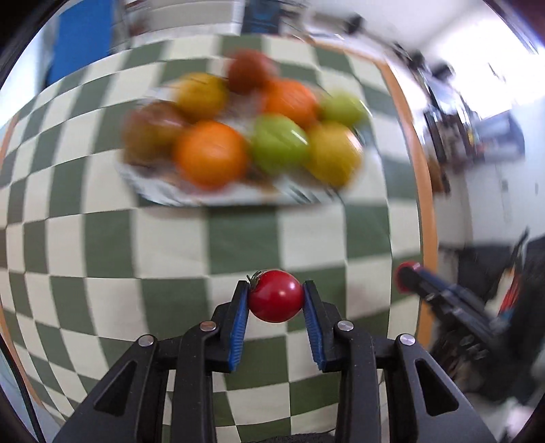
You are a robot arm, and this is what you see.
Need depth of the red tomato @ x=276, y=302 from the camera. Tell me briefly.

Around 10.7 cm.

